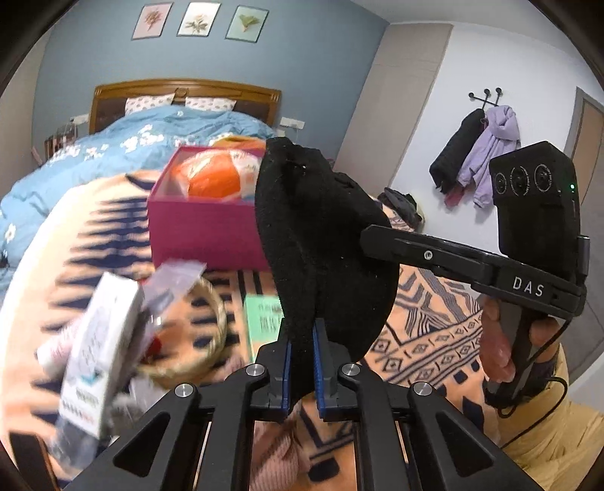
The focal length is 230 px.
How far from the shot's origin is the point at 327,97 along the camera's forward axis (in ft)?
6.286

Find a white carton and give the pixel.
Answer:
[101,347]

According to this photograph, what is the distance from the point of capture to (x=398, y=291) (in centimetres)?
40.3

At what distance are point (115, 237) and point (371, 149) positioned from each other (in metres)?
2.210

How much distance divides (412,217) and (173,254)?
1.540m

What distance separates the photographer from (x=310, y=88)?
1798mm

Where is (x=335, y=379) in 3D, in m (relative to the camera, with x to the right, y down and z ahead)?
(0.011, 0.040, 0.076)

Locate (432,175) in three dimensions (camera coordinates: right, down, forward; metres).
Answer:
(0.874, -0.618, 1.325)

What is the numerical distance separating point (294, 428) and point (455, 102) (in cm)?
199.8

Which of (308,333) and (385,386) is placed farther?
(308,333)

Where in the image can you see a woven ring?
[214, 321]

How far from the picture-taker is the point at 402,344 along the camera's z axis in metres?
0.309

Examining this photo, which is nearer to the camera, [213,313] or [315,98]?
[213,313]

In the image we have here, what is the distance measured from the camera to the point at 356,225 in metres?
0.130

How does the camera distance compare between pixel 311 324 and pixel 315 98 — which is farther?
pixel 315 98

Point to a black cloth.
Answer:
(321, 234)

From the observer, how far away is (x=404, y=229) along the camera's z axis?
0.652 metres

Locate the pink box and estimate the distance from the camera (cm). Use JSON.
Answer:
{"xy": [204, 234], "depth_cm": 26.4}

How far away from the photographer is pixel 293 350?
106mm

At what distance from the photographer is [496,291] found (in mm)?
80

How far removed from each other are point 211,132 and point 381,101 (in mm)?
1594
